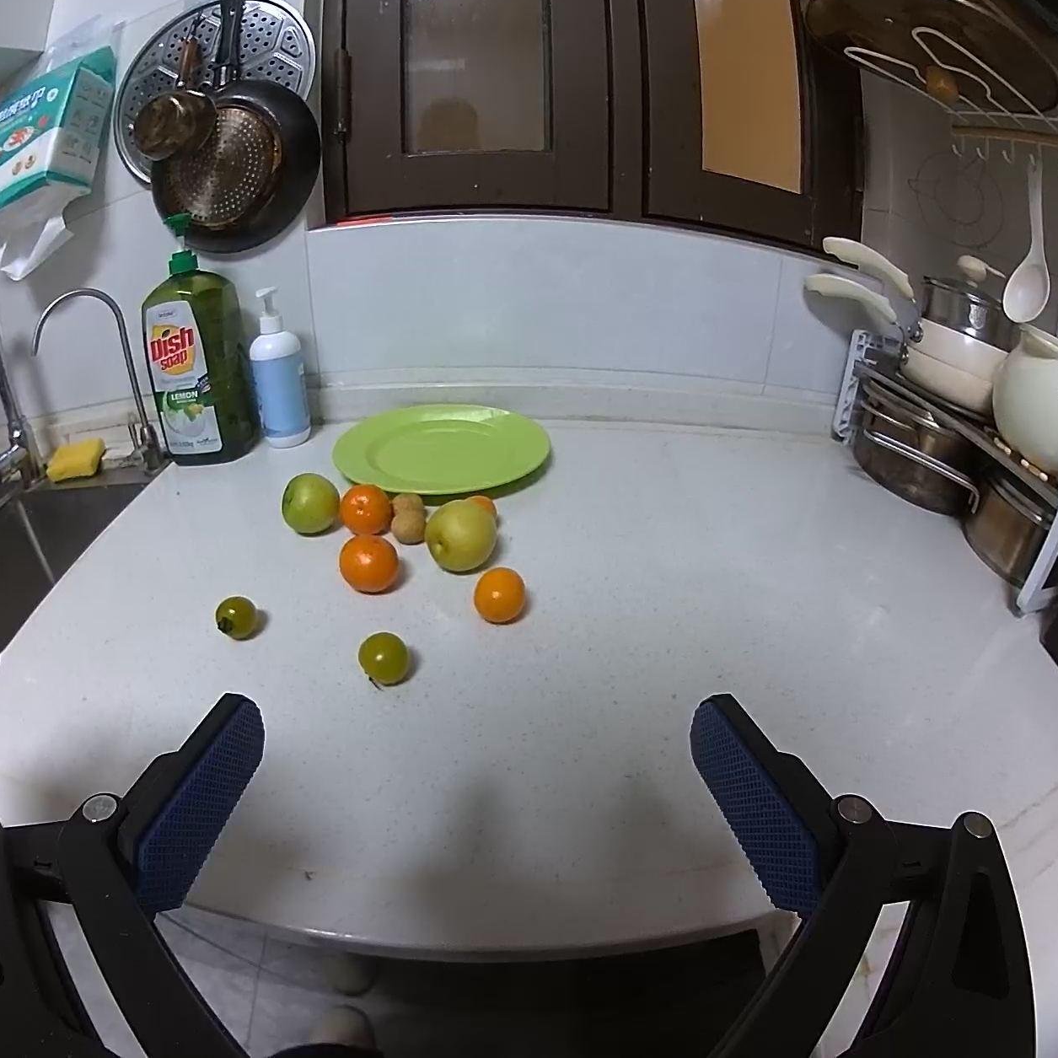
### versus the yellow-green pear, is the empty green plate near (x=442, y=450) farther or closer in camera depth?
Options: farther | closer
farther

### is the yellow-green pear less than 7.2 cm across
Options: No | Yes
Yes

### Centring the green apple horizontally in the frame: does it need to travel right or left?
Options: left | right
right

